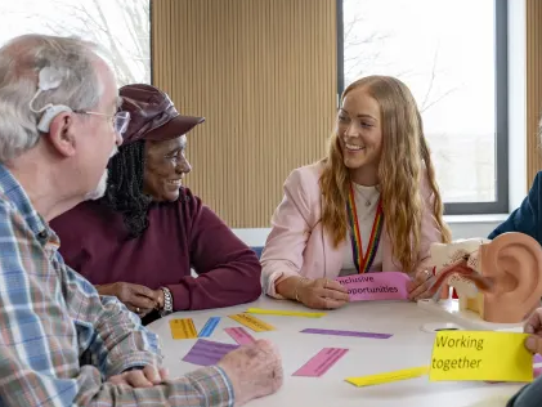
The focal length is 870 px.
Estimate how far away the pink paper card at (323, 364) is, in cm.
172.9
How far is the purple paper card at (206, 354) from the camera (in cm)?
183.5
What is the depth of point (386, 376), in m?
1.610
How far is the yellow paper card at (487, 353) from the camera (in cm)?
154.3
